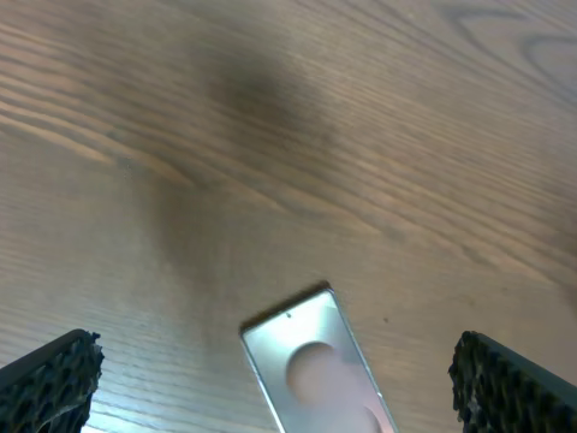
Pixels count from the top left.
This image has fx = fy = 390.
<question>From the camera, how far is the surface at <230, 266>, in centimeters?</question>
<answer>29.1 centimeters</answer>
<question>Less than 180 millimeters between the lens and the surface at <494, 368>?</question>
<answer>Yes</answer>
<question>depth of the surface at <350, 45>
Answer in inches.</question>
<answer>14.2 inches</answer>
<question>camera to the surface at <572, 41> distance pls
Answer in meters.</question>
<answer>0.448 meters</answer>
